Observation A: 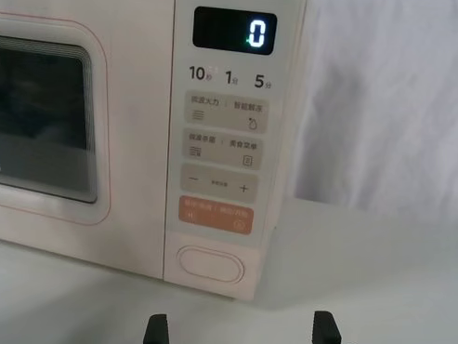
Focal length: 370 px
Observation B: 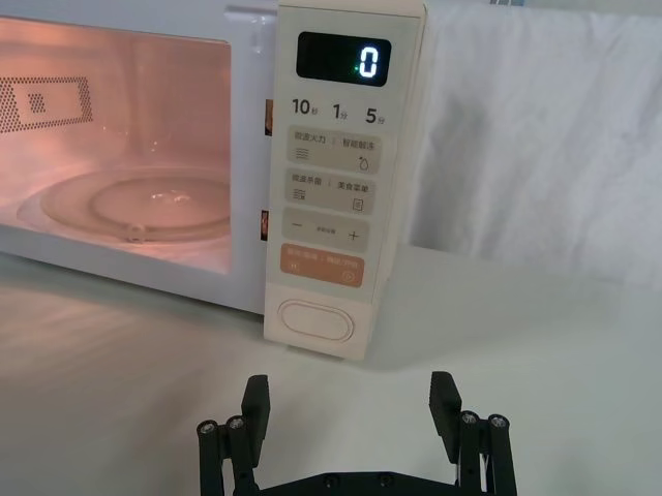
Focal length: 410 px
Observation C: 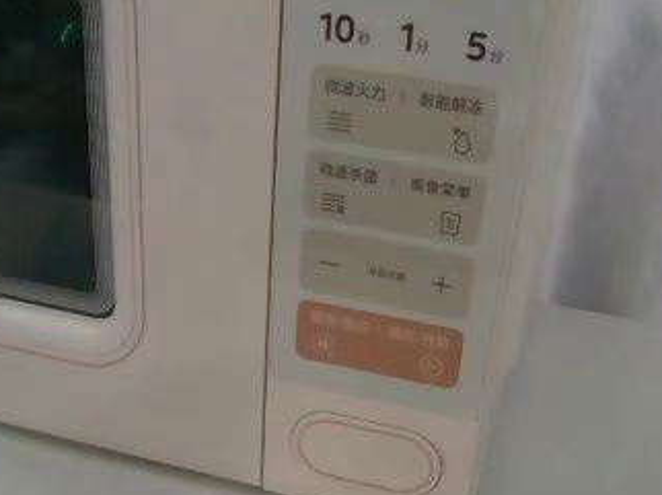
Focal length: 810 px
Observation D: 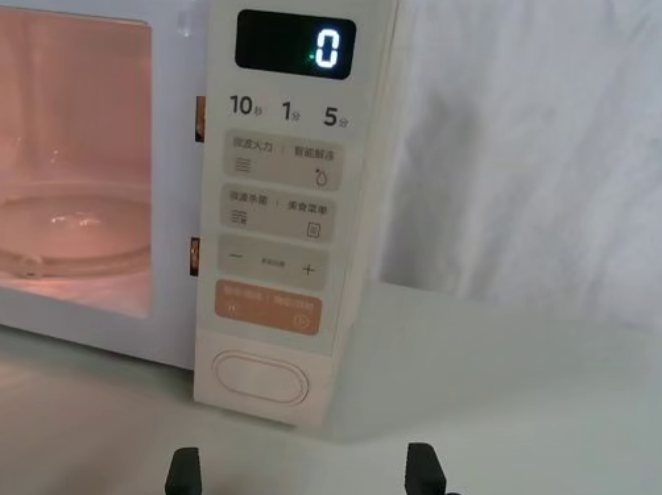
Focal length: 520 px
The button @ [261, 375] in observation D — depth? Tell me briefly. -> 30.2 cm, roughly.
